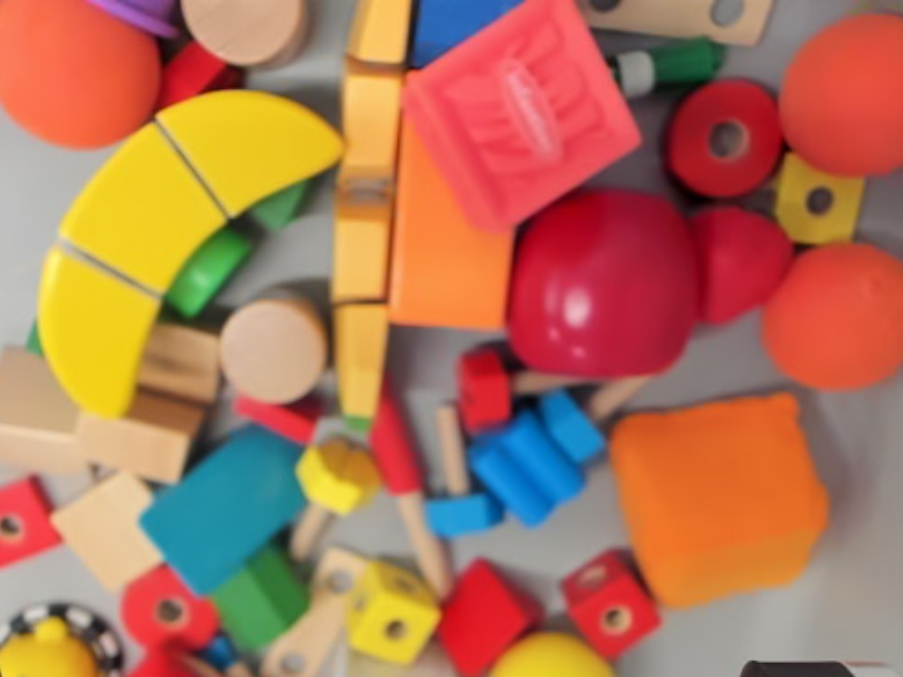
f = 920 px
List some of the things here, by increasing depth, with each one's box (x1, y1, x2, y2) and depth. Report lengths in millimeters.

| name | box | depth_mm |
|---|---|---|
| pink embossed block | [405, 0, 642, 232] | 289 |
| red toy apple | [509, 190, 699, 378] | 341 |
| orange cube | [389, 124, 514, 330] | 356 |
| red toy apple | [691, 206, 794, 325] | 368 |
| teal rectangular block | [140, 427, 306, 595] | 393 |
| orange cube | [609, 394, 828, 608] | 396 |

